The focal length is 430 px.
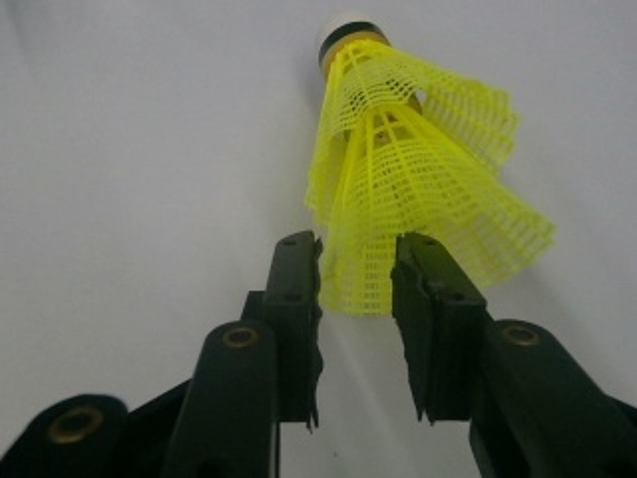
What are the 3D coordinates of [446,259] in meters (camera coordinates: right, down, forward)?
(0.027, 0.004, 0.090)

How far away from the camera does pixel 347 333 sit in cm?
14.7

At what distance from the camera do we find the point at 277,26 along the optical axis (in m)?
0.183

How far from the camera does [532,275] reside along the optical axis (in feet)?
0.500

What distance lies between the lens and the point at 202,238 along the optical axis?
6.15 inches

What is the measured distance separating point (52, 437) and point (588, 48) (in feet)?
0.721

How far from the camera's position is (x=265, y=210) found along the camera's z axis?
0.159 m

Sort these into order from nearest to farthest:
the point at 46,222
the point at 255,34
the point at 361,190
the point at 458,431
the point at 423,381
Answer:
the point at 423,381, the point at 361,190, the point at 458,431, the point at 46,222, the point at 255,34

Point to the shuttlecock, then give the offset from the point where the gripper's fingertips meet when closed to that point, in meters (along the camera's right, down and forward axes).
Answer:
[417,190], offset (0.014, -0.018, -0.011)

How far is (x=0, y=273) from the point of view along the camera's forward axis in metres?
0.153

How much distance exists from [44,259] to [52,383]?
0.043 metres

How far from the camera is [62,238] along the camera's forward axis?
0.513 ft

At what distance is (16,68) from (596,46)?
24.1cm

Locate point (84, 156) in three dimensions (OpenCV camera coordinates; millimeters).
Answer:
(-90, -32, 166)

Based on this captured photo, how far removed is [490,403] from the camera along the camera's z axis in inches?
2.78

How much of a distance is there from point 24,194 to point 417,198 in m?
0.146

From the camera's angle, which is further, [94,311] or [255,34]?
[255,34]

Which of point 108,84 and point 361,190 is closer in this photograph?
point 361,190
